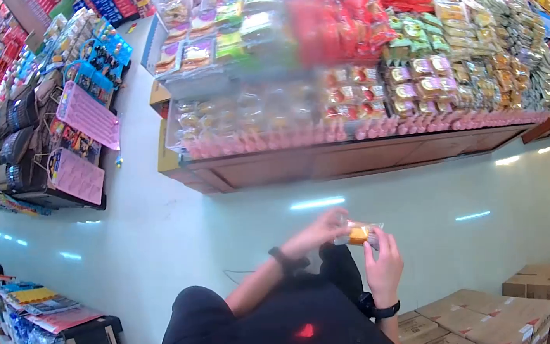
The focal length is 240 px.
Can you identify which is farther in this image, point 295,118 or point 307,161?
point 307,161

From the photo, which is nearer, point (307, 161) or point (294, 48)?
point (294, 48)

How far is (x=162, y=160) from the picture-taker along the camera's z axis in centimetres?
110.3

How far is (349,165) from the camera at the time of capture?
1379 millimetres

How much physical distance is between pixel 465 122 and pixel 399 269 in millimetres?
891

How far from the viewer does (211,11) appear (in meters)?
0.758

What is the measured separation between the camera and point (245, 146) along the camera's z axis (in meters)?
0.889

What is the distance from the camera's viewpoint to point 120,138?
175.3 cm

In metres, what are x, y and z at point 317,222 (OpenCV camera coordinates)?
(0.081, 0.098, 0.445)

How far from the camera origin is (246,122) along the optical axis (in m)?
0.880

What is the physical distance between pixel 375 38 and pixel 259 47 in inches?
16.85

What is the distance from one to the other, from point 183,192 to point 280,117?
1.145 m

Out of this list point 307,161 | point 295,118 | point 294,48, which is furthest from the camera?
point 307,161

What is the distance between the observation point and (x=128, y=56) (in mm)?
1909

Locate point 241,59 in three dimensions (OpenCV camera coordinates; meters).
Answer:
(-0.123, -0.389, 0.759)

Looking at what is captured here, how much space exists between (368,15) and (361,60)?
19.5 cm

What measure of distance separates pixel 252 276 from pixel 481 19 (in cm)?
132.5

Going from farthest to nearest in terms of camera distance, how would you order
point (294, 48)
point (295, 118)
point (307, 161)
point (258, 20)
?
point (307, 161) > point (295, 118) > point (294, 48) > point (258, 20)

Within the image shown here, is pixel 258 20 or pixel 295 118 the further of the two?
pixel 295 118

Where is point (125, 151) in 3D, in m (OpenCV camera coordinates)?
(-1.321, -0.160, 1.786)

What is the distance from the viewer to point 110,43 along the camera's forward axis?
1.557 metres

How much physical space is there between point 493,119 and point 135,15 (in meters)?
3.698

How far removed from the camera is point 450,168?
155.6 centimetres
